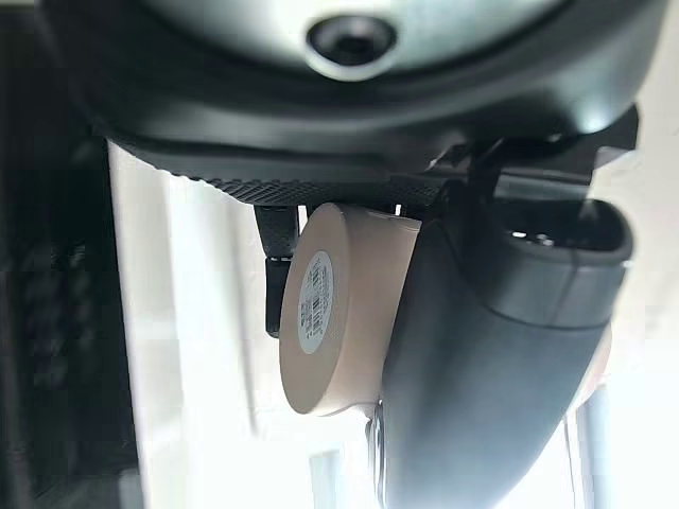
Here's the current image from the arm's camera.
Operator: The spot at (350,390) — depth?
Robot: 8.2 cm
Operator: Range to the spot at (393,262)?
Robot: 8.4 cm
Operator: Tell me how far into the scene the spot at (332,304) sits, measured from the camera.
Robot: 8.6 cm
Operator: Is it the case that the spot at (393,399) is closer to the camera than the spot at (463,44)?
Robot: No
Operator: What distance separates the spot at (350,390) from the spot at (393,262)?
Robot: 3.5 cm
Operator: What depth does the camera see the spot at (457,472) at?
Robot: 6.9 cm
Operator: If you measured straight from the spot at (463,44) to the spot at (332,304) with a ruler, what would you get?
Robot: 6.3 cm
Operator: What's the distance from my viewpoint to the spot at (312,162)?
Robot: 5.9 cm
